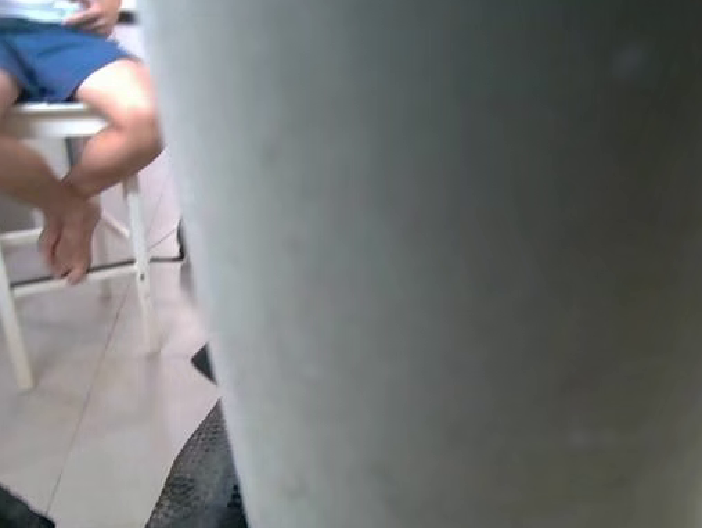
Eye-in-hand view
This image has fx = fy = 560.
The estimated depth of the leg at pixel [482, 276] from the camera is 0.046 m.
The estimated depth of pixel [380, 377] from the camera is 0.051 m.
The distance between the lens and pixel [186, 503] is 0.065 m.
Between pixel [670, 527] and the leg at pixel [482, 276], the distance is 0.037 m.
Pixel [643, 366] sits 0.048 m from the camera.
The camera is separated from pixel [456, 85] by 0.041 m.
